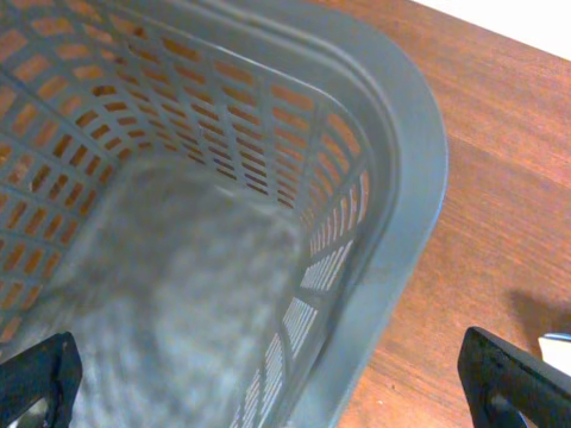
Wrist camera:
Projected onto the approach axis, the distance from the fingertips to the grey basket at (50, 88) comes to 24.6 centimeters.
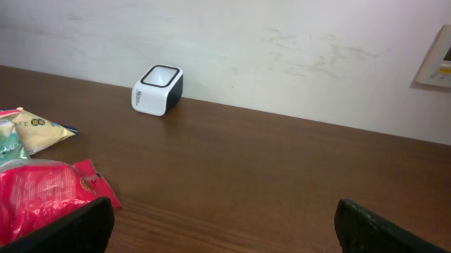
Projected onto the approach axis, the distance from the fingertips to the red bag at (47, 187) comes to 13.7 centimeters.
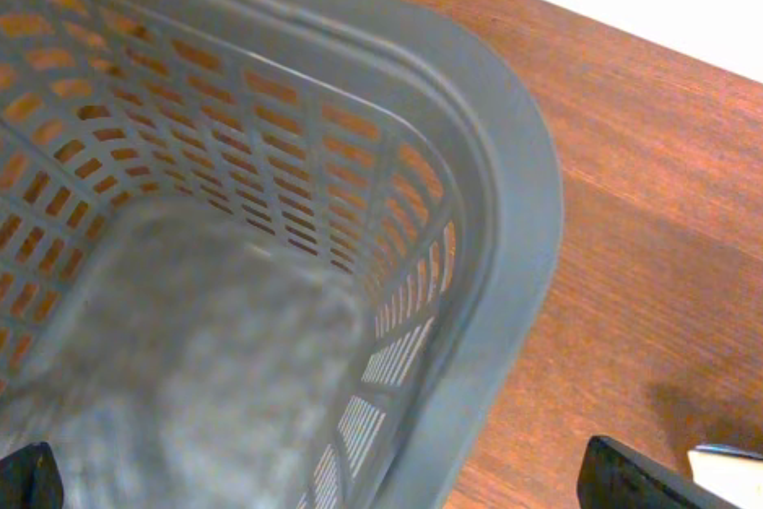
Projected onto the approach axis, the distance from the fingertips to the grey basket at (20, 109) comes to 24.9 centimeters.
